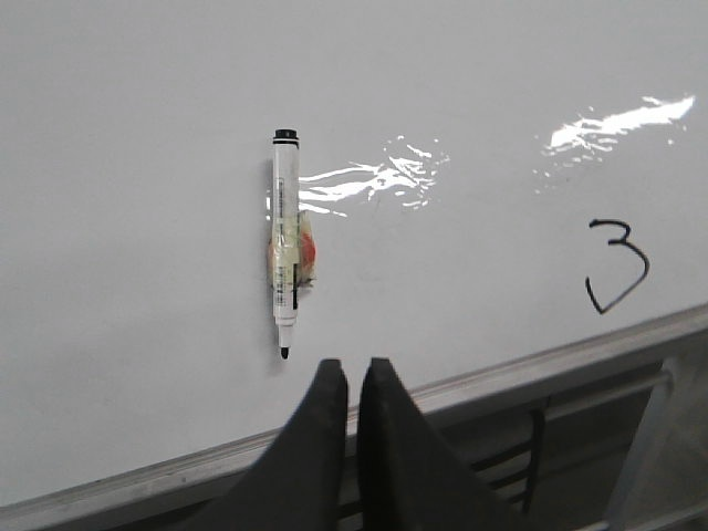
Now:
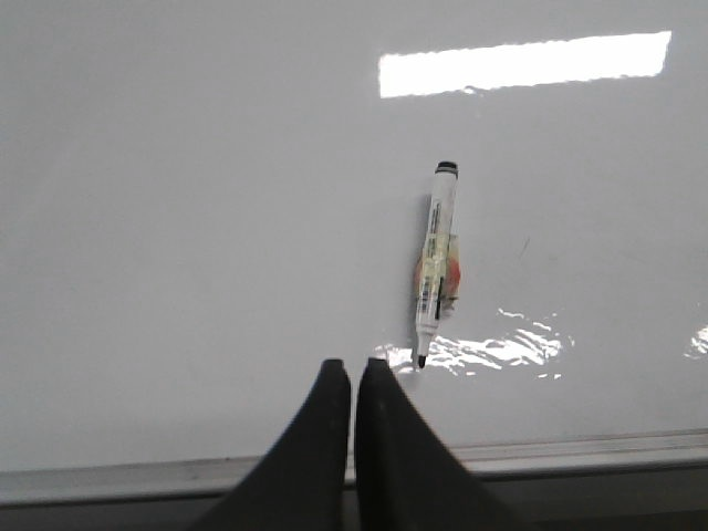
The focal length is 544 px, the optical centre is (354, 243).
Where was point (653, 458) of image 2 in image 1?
[501, 387]
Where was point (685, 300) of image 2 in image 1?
[528, 236]
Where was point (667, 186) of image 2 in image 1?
[514, 119]
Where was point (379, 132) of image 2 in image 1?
[199, 88]
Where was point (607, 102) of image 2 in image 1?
[454, 24]
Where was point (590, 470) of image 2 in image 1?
[448, 409]
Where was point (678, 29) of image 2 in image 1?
out of view
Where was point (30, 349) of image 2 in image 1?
out of view
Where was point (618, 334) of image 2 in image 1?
[470, 280]
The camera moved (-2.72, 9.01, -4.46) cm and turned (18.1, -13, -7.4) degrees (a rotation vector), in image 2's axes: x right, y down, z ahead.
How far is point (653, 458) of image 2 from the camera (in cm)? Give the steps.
In image 1: (501, 387)
Lens distortion: small
Without the rotation = (501, 387) rotated by (-18.1, 13, 7.4) degrees = (645, 657)
Parallax in y = 657 − 458 = 199 px
Pixels from centre = 657 − 243 = 414 px
Depth = (focal length × move down − pixels from centre × move ahead) ÷ parallax = (544 × 9.01 − 414 × (-4.46)) ÷ 199 = (4901.44 − (-1846.44)) ÷ 199 = 6747.88 ÷ 199 = 33.9 cm
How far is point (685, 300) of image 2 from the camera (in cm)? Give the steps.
In image 1: (528, 236)
Lens distortion: small
Without the rotation = (528, 236) rotated by (-18.1, 13, 7.4) degrees = (681, 459)
Parallax in y = 459 − 300 = 159 px
Pixels from centre = 459 − 243 = 216 px
Depth = (focal length × move down − pixels from centre × move ahead) ÷ parallax = (544 × 9.01 − 216 × (-4.46)) ÷ 159 = (4901.44 − (-963.36)) ÷ 159 = 5864.8 ÷ 159 = 36.9 cm
